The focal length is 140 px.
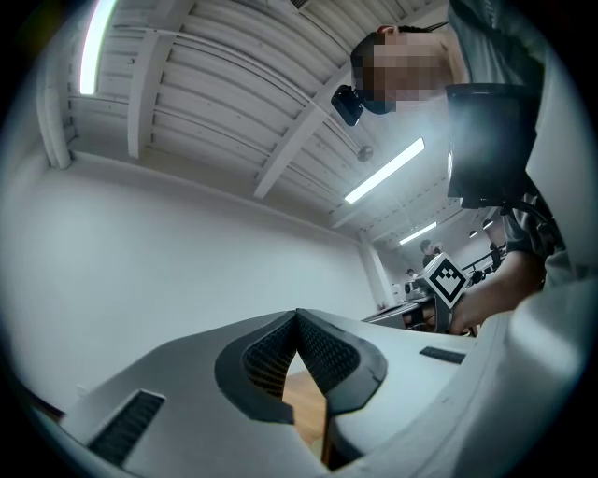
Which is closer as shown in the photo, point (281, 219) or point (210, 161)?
point (210, 161)

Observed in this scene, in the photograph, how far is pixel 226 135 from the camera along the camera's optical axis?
1097 mm

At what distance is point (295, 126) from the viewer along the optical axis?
1050 millimetres

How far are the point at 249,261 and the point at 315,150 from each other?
1348 millimetres

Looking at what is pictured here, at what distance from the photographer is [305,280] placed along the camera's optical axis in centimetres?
154.6

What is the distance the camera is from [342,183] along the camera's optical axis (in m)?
1.844

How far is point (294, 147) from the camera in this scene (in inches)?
44.38

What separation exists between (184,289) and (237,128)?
1455mm

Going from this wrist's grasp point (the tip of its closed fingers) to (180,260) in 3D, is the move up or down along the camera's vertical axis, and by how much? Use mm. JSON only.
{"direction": "down", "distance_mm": 148}

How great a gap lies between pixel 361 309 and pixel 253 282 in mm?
1695

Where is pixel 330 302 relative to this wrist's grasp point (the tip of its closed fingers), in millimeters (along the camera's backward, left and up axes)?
(-1494, -388, -774)

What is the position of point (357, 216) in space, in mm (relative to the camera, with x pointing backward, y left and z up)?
(-2574, -1144, 377)

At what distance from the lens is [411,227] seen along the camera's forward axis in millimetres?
3411

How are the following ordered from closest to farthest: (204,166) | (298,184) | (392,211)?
1. (204,166)
2. (298,184)
3. (392,211)

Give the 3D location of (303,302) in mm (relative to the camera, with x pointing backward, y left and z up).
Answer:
(-1385, -55, -705)

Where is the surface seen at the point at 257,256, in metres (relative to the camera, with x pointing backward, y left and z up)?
(-1.340, 0.397, -0.203)

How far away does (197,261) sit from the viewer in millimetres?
996

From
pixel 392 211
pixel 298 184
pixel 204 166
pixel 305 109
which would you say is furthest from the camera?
pixel 392 211

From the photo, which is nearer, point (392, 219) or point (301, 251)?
point (301, 251)

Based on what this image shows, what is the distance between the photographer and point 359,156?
1.050 m

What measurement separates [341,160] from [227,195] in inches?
53.57

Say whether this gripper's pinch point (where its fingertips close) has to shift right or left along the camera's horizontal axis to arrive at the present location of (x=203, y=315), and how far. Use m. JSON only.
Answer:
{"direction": "left", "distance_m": 0.706}

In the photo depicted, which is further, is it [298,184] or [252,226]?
[298,184]

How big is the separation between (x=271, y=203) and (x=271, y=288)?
3.173ft

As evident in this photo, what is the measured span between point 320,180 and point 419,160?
1.553m

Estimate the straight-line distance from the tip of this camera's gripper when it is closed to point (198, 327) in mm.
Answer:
1155

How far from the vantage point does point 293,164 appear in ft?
4.955
